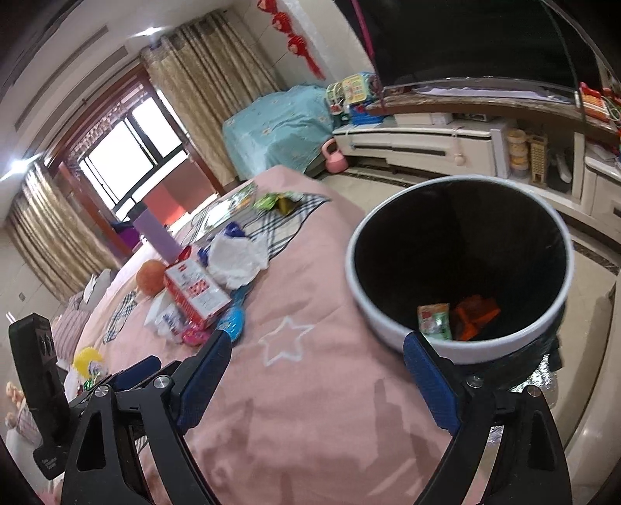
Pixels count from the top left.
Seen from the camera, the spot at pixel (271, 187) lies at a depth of 55.0 cm.
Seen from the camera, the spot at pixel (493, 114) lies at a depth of 55.7 cm.
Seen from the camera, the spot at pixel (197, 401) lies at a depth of 6.9 cm.
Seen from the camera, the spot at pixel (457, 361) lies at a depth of 11.5 cm.
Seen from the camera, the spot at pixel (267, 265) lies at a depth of 31.0 cm.
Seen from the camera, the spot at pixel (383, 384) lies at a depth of 14.8 cm.
